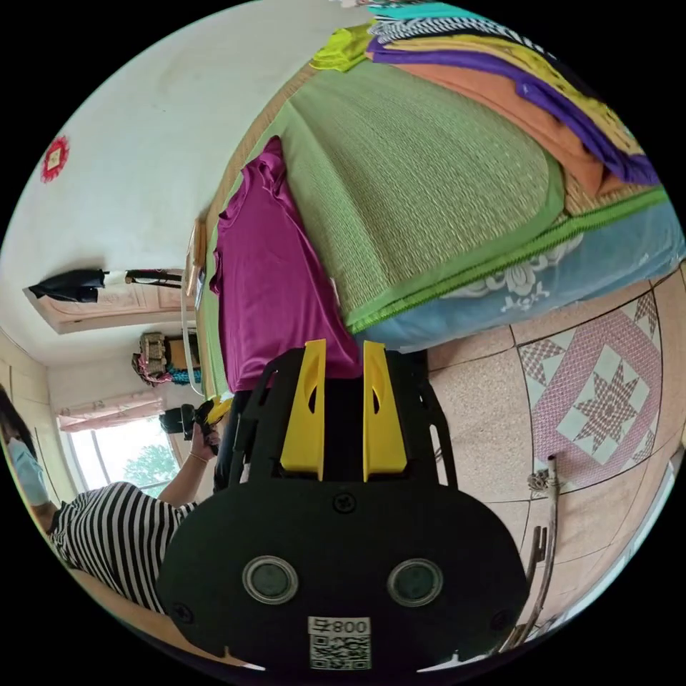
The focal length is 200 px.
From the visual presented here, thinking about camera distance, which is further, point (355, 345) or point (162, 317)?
point (162, 317)

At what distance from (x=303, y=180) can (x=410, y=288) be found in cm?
33.8

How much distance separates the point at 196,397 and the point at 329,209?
4373 mm

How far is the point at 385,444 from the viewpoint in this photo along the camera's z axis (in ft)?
0.220

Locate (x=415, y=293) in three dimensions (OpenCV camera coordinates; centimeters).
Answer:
(8.1, -6.1, 20.4)

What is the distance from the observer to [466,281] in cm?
16.7

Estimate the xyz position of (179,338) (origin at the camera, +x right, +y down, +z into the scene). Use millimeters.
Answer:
(-2742, -184, 2741)

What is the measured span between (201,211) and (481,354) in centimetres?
179.2

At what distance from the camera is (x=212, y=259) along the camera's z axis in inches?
34.65

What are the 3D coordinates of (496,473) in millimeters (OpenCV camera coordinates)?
(657, 526, 597)

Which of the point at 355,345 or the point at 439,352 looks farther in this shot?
the point at 439,352

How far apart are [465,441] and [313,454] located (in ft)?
2.961

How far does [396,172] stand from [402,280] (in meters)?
0.147

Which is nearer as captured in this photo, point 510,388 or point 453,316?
point 453,316

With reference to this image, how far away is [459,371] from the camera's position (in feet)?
2.347

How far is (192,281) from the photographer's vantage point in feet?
3.439

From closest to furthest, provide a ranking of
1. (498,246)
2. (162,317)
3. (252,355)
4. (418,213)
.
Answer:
(498,246) → (418,213) → (252,355) → (162,317)

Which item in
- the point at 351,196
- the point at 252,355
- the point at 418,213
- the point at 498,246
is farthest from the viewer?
the point at 252,355

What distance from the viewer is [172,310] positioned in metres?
2.208

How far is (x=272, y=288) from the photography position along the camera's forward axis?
417 millimetres

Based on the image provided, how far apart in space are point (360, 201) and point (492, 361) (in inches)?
27.97

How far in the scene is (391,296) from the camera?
22.2cm

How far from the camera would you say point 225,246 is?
68.9 centimetres
